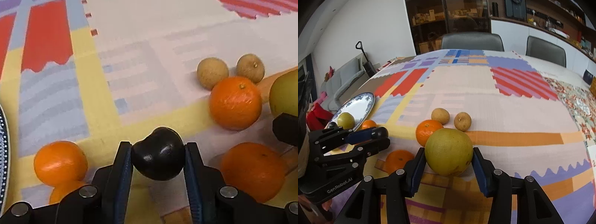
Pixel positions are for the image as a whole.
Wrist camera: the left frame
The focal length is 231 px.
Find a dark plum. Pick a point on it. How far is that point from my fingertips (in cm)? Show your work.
Where the fingertips would meet: at (157, 151), depth ≈ 13.1 cm
Dark plum: at (159, 159), depth ≈ 10.9 cm
Ahead = object depth − fingertip depth = 10.9 − 13.1 = -2.2 cm
Right of the fingertips ≈ 0.1 cm
Down from the fingertips ≈ -0.1 cm
Distance = √(ahead² + right² + down²) = √((-2.2)² + 0.1² + (-0.1)²) = 2.2 cm
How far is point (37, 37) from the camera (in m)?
0.255
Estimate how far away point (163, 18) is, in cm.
27.9
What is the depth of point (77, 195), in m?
0.075
